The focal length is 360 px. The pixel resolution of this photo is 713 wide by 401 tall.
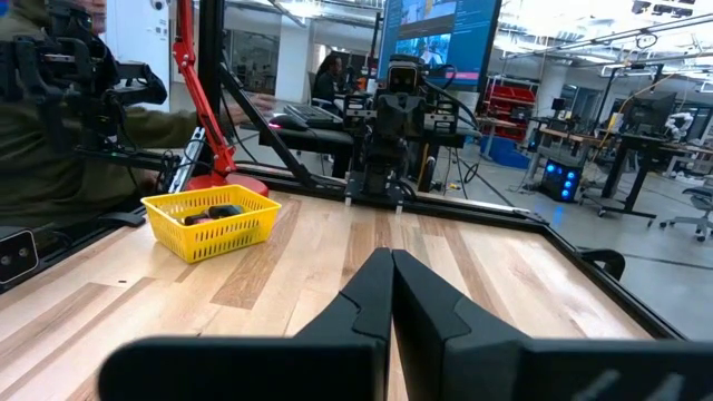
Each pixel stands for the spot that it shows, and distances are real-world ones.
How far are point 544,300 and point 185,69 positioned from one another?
2.279 ft

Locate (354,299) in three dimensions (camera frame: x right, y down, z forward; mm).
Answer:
(0, 19, 72)

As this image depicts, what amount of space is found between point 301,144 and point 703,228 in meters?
4.26

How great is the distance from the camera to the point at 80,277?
387 millimetres

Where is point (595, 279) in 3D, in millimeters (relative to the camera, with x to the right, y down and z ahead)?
(390, 125, 581)

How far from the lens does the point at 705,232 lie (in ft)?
11.32

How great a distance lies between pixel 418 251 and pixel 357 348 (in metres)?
0.57

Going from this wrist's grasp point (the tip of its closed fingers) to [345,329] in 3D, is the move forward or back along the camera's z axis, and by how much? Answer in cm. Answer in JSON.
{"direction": "back", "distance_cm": 4.9}

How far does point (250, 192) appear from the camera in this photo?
565 mm

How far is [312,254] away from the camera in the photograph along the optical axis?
0.53m

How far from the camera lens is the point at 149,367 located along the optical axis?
3.6 cm

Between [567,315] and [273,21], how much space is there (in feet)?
14.10

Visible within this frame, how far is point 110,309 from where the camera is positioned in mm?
338

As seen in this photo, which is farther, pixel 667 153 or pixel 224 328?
pixel 667 153

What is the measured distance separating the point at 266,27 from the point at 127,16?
1494 millimetres

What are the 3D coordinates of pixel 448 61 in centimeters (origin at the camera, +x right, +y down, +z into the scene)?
(30.1, -45.6, 116.6)

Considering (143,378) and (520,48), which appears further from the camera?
(520,48)

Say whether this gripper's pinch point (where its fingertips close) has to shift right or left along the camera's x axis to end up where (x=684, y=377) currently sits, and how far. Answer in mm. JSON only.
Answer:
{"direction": "right", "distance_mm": 22}

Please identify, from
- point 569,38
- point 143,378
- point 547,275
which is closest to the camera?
point 143,378

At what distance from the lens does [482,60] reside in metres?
1.05

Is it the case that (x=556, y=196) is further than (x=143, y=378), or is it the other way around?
(x=556, y=196)

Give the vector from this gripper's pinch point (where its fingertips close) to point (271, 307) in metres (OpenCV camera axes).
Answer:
(-0.103, 0.098, 0.286)

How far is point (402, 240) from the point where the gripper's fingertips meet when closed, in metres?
0.52

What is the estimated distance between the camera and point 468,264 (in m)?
0.57

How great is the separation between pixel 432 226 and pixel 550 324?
289 millimetres

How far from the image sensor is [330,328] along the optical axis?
0.199 feet

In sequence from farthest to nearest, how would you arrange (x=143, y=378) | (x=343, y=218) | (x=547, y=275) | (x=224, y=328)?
(x=343, y=218) → (x=547, y=275) → (x=224, y=328) → (x=143, y=378)
